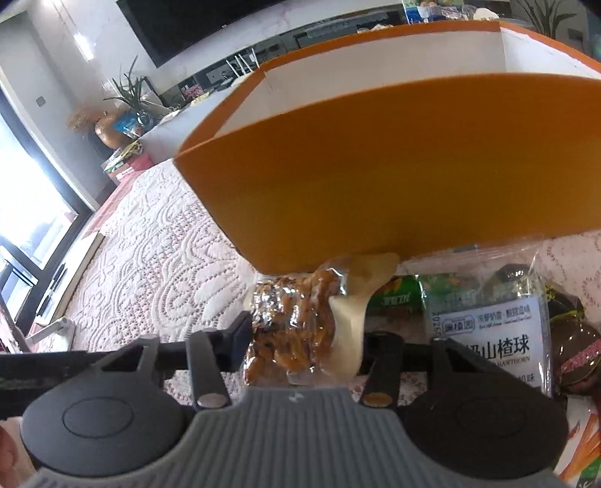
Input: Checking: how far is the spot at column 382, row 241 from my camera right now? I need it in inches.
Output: Somewhere near 6.6 inches.
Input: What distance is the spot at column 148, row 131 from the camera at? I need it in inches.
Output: 68.8 inches from the camera.
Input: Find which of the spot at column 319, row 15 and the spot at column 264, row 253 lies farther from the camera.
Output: The spot at column 319, row 15, by depth.
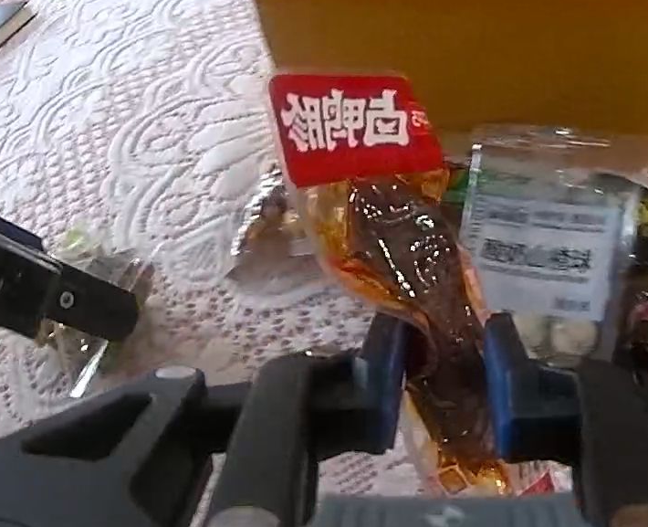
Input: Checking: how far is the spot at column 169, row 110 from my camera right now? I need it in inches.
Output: Somewhere near 16.3 inches.
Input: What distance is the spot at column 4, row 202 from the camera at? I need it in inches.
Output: 15.8 inches from the camera.
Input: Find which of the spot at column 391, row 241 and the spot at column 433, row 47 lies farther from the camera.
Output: The spot at column 433, row 47, by depth.
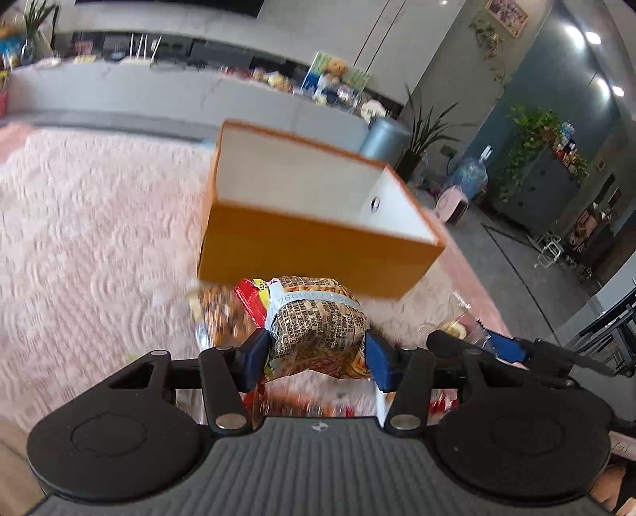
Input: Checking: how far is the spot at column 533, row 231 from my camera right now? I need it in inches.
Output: Somewhere near 111.8 inches.
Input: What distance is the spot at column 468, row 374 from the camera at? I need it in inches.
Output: 3.2 inches from the camera.
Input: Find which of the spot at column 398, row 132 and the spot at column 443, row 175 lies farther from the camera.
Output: The spot at column 443, row 175, by depth.
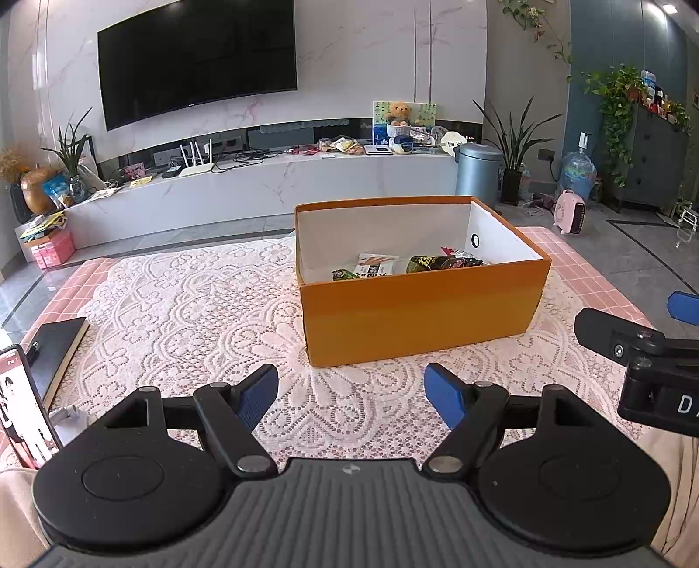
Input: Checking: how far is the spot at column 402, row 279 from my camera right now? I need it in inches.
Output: Somewhere near 12.3 inches.
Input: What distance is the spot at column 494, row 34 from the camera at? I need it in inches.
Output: 57.7 inches from the camera.
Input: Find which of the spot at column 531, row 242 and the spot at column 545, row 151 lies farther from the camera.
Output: The spot at column 545, row 151, by depth.
